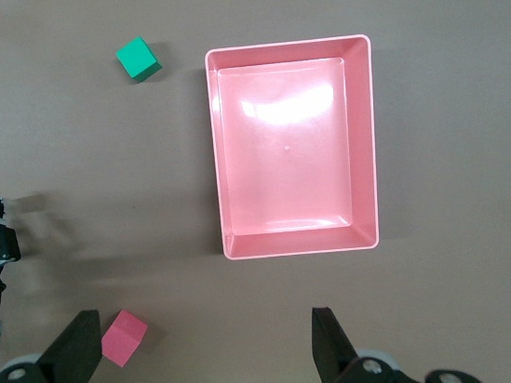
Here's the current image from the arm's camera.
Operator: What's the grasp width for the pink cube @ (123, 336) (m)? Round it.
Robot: 0.06
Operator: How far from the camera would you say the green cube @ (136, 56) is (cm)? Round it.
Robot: 58
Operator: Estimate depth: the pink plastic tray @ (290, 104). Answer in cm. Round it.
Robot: 63
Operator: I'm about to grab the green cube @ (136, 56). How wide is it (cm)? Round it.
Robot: 5
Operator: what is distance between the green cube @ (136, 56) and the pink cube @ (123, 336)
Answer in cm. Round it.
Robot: 48
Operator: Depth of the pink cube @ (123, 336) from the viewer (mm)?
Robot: 638
